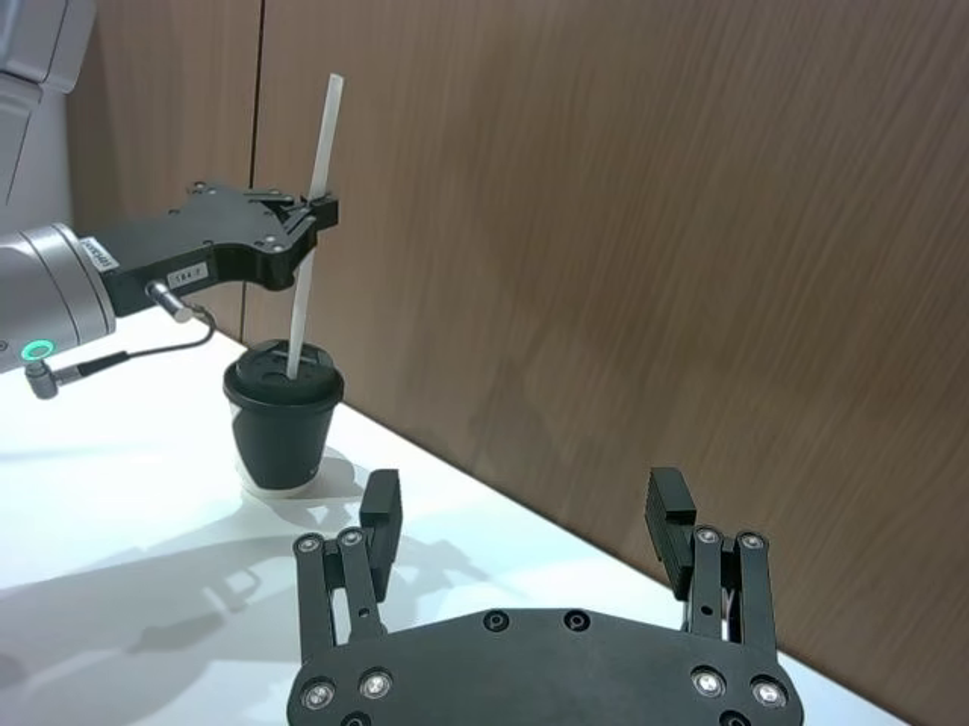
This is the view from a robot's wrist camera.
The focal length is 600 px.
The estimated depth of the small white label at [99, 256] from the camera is 27.7 cm.
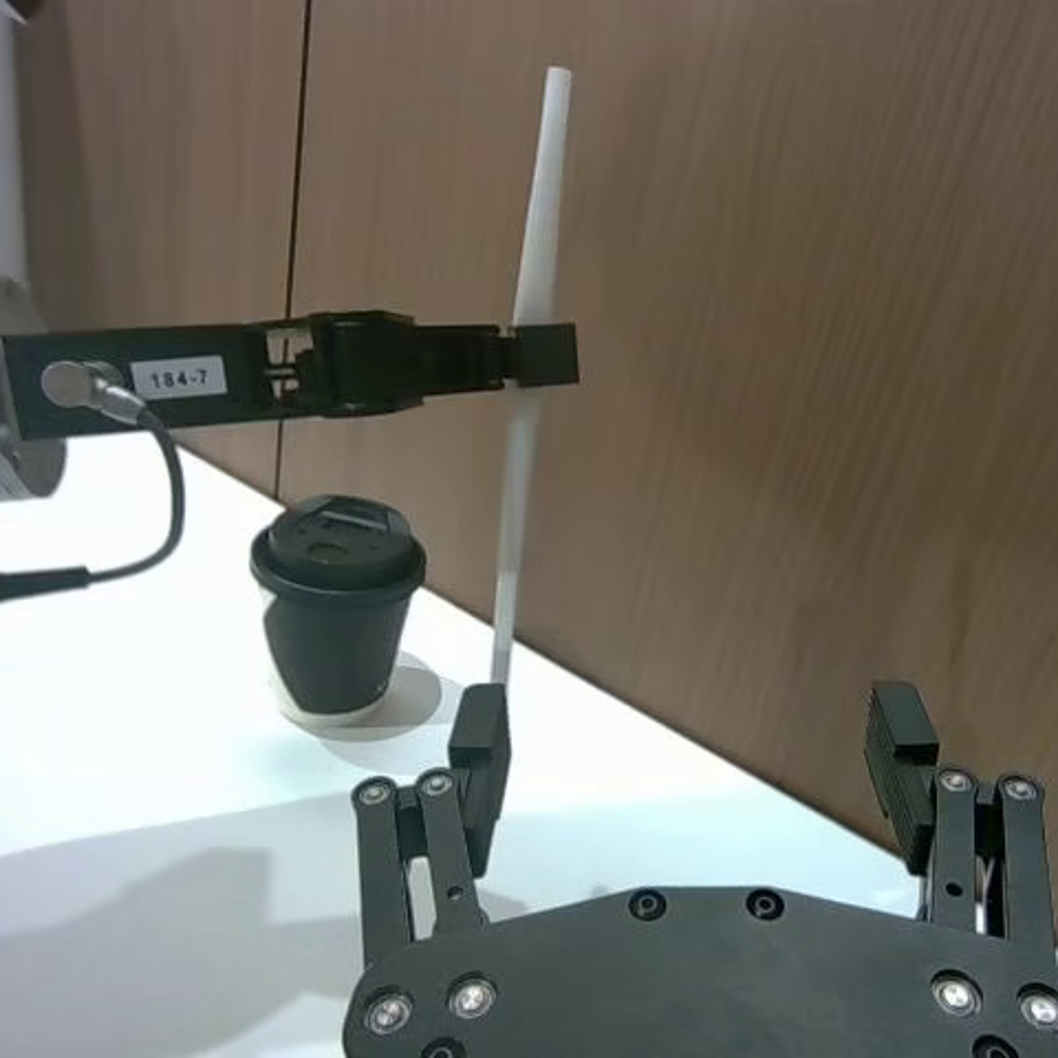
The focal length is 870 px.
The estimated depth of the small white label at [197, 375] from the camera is 21.1 cm.
